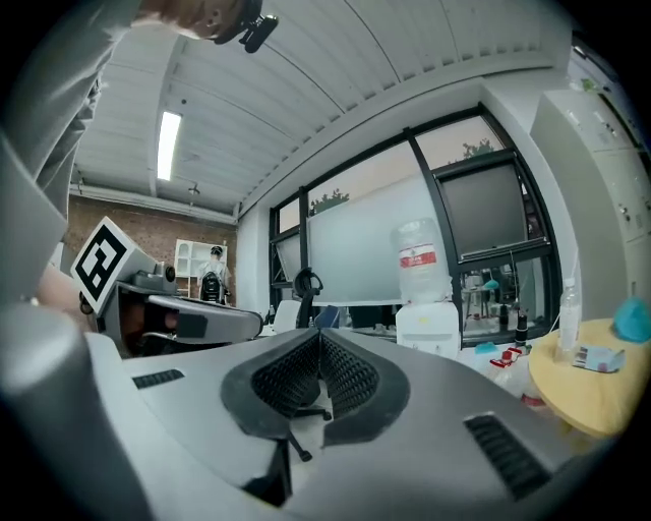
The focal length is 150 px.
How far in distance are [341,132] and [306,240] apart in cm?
144.1

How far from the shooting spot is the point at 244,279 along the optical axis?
2.76 metres

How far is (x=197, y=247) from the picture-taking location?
2.42 m

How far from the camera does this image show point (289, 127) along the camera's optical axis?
149.0 centimetres

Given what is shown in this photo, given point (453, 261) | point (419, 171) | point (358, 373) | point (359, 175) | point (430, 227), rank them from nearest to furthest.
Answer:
point (358, 373) < point (430, 227) < point (453, 261) < point (419, 171) < point (359, 175)

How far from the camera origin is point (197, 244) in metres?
2.44

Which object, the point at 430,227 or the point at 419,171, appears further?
the point at 419,171

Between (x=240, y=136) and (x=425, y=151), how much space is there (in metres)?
2.10

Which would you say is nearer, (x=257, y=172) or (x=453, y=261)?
(x=453, y=261)

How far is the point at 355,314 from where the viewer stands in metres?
1.87

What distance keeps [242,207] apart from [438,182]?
10.955 feet

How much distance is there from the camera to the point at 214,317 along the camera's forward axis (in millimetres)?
107

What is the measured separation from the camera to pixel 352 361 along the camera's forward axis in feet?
0.24

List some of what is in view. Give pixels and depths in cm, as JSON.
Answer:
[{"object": "dispenser", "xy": [426, 323], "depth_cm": 60.2}]

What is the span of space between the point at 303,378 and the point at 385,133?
2050 mm

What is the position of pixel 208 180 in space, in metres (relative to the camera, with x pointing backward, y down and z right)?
(-2.041, -1.234, -1.930)

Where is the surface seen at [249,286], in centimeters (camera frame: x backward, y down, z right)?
(-259.7, 57.5, -135.3)

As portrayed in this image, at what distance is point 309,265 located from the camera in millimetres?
2132
